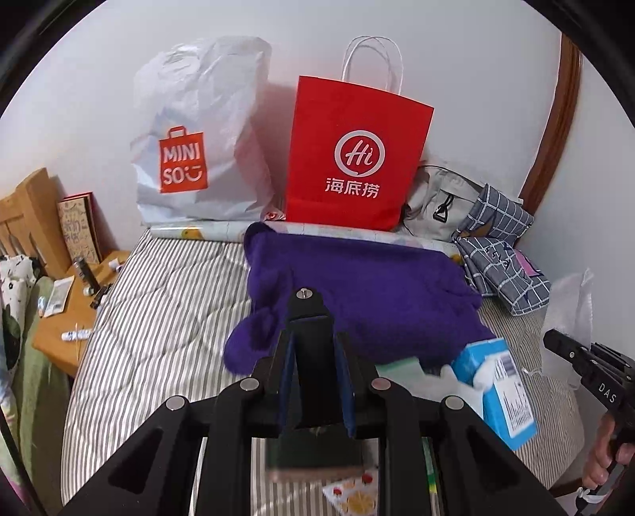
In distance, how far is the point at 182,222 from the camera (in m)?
0.365

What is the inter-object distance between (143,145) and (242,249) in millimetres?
254

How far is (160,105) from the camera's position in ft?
0.776

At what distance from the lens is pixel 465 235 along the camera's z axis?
0.441 meters

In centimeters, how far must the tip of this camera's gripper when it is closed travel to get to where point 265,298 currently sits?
17.1

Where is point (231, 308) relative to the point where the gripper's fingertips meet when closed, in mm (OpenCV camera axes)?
(-109, 8, 178)

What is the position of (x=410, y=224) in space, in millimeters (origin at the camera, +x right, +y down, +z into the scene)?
(213, -114, 502)

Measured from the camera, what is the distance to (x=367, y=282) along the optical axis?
369 mm

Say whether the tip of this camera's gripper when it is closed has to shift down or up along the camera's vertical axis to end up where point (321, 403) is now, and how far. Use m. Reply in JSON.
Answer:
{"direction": "down", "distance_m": 0.028}

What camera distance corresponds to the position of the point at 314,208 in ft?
1.432

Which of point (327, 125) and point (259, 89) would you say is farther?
point (327, 125)

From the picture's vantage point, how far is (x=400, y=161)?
1.214ft

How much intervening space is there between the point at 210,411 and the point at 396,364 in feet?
0.732

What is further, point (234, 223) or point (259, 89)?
point (234, 223)

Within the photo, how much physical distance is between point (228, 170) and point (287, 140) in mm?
176

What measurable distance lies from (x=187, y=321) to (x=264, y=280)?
11.7 cm

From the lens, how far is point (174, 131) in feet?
0.868

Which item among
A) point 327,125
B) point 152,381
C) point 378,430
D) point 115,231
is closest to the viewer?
point 378,430

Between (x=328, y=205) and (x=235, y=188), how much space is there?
17.1cm

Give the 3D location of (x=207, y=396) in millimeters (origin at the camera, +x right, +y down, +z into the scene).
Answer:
(-114, 130, 223)

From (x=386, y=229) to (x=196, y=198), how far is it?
1.176ft

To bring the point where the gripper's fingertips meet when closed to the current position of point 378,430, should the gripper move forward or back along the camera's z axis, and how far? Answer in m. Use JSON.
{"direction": "back", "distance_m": 0.068}

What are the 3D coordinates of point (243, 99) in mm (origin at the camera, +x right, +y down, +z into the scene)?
(-98, -245, 264)

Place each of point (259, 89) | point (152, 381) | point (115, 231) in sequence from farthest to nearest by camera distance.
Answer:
point (115, 231) > point (259, 89) > point (152, 381)

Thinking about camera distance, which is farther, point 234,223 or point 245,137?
point 234,223

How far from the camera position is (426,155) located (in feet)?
1.545

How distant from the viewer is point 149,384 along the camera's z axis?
212 mm
